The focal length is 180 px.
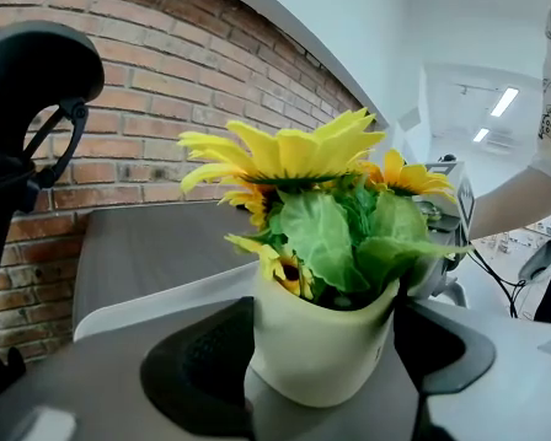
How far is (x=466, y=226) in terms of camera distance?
128 mm

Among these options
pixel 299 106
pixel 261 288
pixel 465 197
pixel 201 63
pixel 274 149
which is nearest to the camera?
pixel 274 149

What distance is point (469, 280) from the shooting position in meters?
0.25

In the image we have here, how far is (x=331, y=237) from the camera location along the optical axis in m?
0.09

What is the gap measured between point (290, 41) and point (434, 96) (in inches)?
144.38

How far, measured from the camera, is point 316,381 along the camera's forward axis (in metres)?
0.09

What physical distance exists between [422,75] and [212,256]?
1.95m

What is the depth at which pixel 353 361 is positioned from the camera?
90 mm

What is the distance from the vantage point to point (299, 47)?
61.0cm

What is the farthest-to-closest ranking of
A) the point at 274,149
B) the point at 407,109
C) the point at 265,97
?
the point at 407,109
the point at 265,97
the point at 274,149

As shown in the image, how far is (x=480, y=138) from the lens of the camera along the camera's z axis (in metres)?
2.65

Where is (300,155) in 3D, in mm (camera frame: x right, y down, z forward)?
(11, -31, 86)

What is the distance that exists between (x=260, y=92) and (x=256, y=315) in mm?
719

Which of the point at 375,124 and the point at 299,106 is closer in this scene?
the point at 299,106

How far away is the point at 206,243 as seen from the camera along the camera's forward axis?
347mm

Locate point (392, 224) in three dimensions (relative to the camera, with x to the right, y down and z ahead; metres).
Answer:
(0.065, 0.003, 0.090)

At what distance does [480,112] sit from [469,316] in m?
4.75

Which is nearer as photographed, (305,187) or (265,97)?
(305,187)

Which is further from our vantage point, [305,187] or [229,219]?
[229,219]

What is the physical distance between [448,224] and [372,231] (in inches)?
4.49

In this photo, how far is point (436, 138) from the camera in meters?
3.63

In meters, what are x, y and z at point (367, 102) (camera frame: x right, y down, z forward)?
(0.544, -0.757, 0.943)

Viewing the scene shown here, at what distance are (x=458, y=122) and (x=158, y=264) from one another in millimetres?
5467
